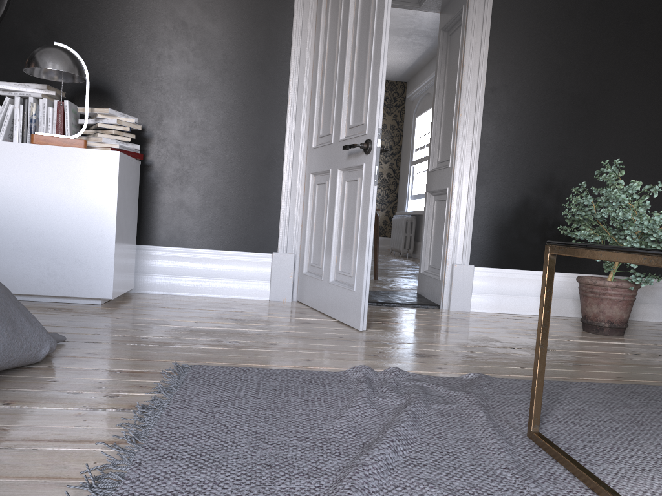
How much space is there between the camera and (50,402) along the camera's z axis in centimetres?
164

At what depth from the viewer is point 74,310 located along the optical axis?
121 inches

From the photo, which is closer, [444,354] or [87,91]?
[444,354]

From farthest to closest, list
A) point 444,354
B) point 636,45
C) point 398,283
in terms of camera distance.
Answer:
point 398,283
point 636,45
point 444,354

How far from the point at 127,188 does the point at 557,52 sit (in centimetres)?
314

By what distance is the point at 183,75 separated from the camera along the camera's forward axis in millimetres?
3858

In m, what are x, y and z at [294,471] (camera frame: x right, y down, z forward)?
(-0.08, 0.48, 1.29)

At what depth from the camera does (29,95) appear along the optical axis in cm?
343

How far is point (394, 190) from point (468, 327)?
10.0m

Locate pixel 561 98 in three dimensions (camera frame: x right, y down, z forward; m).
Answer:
(1.68, -1.18, 4.18)

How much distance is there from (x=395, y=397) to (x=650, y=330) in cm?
279

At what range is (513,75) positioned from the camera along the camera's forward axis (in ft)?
13.5

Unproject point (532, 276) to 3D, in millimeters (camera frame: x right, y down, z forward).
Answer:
(1487, 128, 4233)

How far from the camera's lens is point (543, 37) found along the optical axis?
413cm

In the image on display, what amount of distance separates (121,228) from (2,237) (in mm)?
620

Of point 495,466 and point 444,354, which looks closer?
point 495,466

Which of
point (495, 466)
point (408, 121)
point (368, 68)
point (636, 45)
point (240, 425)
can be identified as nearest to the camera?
point (495, 466)

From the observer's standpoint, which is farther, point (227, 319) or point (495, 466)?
point (227, 319)

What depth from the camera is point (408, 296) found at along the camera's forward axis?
455 centimetres

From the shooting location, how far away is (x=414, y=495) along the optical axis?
1218mm

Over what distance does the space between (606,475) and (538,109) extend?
331 centimetres

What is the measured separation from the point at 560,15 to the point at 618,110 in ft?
2.68

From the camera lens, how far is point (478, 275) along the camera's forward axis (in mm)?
4179
